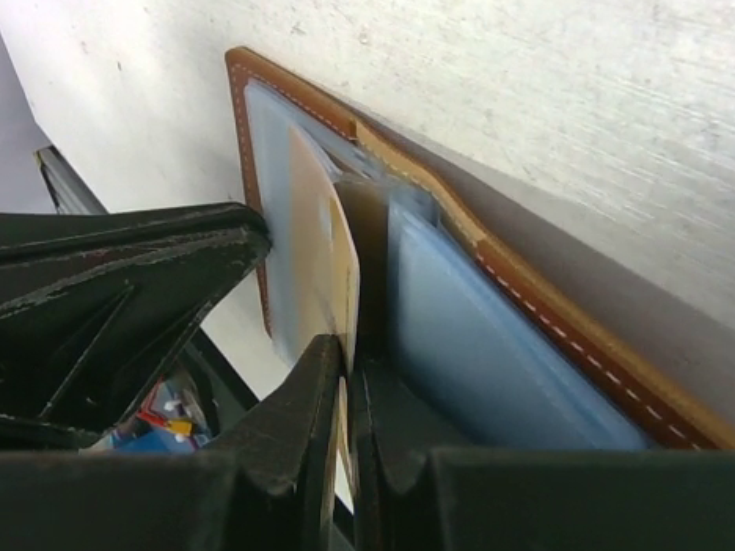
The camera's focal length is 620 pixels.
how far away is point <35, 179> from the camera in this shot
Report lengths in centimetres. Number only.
63.9
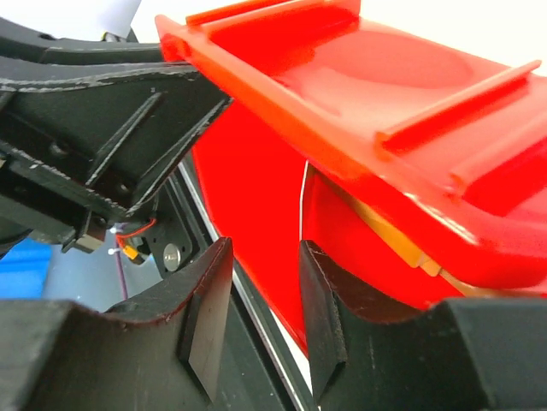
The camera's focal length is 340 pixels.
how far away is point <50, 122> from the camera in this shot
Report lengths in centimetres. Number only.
13.0
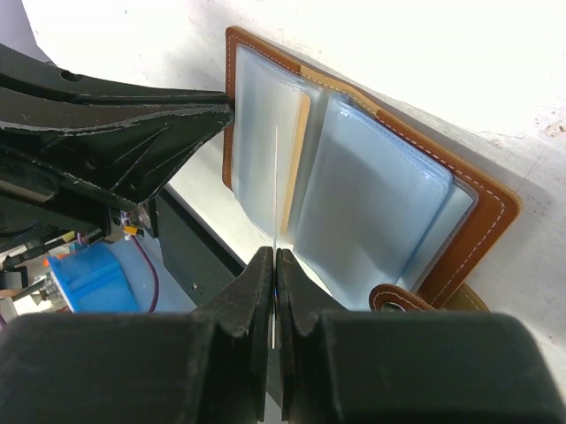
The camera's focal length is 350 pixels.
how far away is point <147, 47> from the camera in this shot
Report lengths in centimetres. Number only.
25.7
